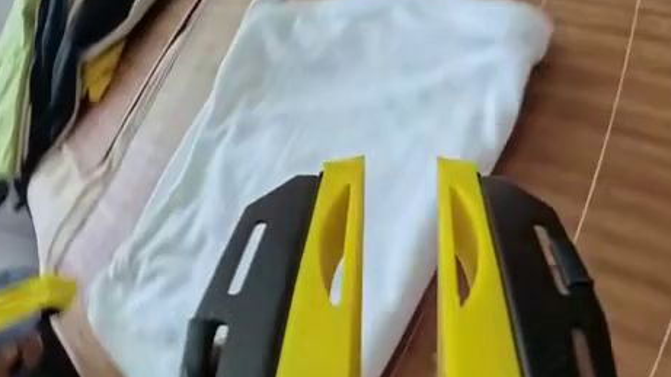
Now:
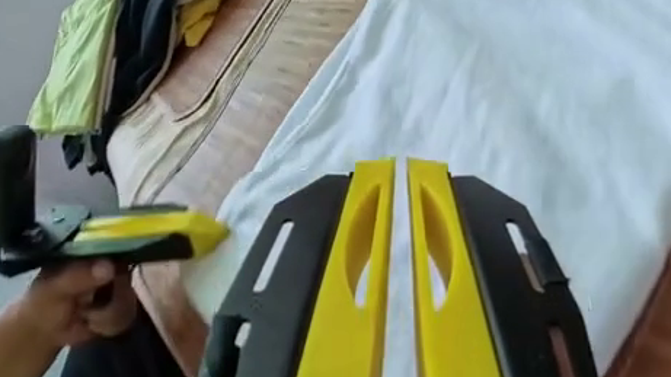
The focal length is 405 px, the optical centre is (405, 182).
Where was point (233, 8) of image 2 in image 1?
[128, 66]
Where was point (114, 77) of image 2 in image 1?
[30, 125]
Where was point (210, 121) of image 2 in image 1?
[106, 181]
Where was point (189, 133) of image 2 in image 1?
[91, 190]
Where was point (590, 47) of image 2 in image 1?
[365, 150]
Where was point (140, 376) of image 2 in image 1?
out of view
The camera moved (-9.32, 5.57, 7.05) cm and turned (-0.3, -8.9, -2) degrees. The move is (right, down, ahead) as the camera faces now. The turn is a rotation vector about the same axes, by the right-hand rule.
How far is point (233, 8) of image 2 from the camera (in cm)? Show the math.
Same point in image 1: (128, 66)
Lens distortion: too large to triangulate
Depth: about 54.1 cm
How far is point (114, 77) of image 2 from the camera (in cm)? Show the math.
Same point in image 1: (30, 125)
Lens distortion: too large to triangulate
Depth: about 62.0 cm
